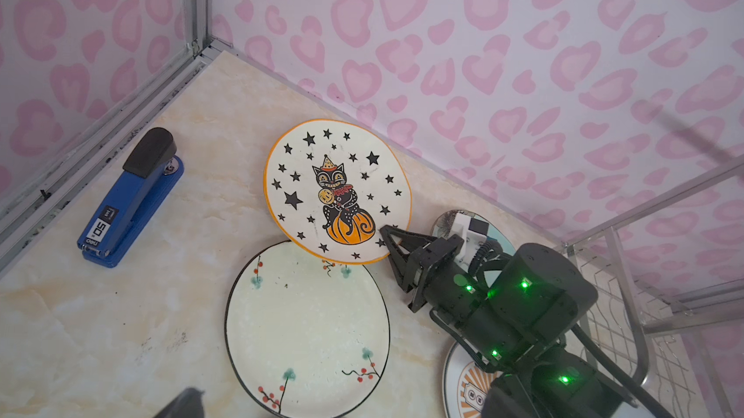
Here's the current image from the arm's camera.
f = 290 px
Suppose you stand behind the camera facing the same way. Which shoulder, right or left, is the blue stapler closer to?
Options: left | right
left
If you kept only the pixel columns with index below width / 2, would the blue stapler still be visible?
Options: no | yes
yes
